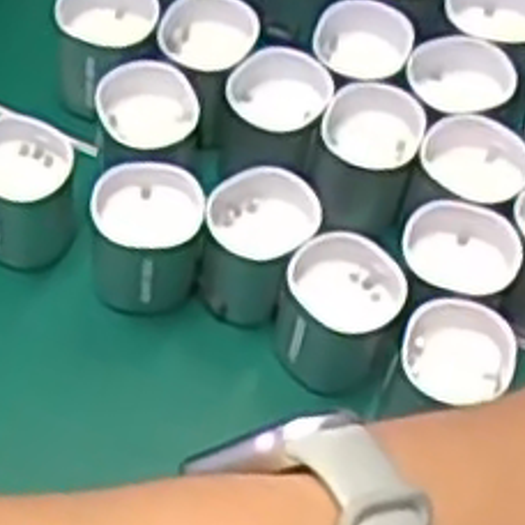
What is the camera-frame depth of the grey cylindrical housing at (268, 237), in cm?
37.3
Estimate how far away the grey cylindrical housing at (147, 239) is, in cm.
37.6
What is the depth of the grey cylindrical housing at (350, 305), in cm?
36.2
